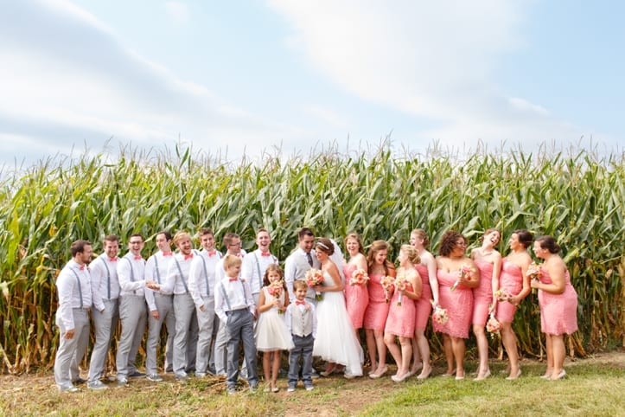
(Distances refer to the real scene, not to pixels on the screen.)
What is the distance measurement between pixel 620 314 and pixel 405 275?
4279mm

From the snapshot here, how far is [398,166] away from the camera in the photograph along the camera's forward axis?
9852 mm

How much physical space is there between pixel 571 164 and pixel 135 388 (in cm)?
771

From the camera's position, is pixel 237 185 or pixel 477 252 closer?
pixel 477 252

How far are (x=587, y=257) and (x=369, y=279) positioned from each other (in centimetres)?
367

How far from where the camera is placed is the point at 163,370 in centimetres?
870

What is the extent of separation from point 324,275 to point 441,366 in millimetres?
2402

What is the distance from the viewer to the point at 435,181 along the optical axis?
9.64m

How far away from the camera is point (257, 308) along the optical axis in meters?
7.41

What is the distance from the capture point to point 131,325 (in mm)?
7957

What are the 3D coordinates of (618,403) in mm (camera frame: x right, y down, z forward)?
(3291, 2096, 6344)

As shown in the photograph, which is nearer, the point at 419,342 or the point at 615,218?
the point at 419,342

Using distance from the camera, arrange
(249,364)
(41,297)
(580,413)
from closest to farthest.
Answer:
(580,413)
(249,364)
(41,297)

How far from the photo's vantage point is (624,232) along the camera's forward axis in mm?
9250

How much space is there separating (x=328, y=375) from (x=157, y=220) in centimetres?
354

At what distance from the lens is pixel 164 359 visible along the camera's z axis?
29.1ft

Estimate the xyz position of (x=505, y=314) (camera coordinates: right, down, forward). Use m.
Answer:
(2.43, 1.33, 7.43)

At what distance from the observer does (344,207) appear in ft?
29.6

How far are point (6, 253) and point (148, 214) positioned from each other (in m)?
2.25

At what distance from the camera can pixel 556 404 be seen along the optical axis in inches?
250

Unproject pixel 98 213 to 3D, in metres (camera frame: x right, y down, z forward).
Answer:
(-3.42, 0.08, 9.42)

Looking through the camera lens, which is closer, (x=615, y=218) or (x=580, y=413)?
(x=580, y=413)

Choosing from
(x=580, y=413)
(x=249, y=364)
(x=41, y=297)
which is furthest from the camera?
(x=41, y=297)
